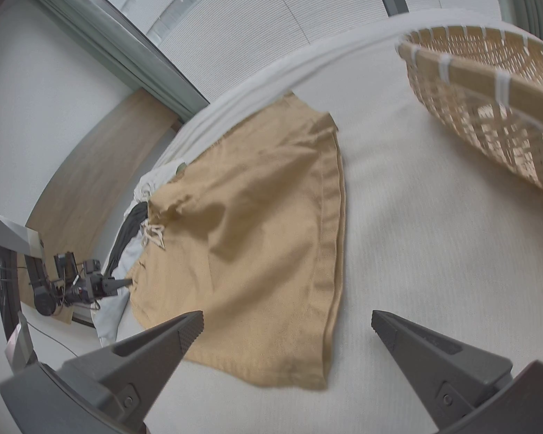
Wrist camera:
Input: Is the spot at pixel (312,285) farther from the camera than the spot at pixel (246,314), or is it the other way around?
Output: spot at pixel (246,314)
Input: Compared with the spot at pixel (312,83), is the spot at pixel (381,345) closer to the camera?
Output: Yes
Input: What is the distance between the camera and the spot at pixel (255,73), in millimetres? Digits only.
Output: 1002
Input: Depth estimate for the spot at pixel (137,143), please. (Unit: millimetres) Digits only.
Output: 967
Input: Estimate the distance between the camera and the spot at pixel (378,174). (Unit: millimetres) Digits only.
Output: 135
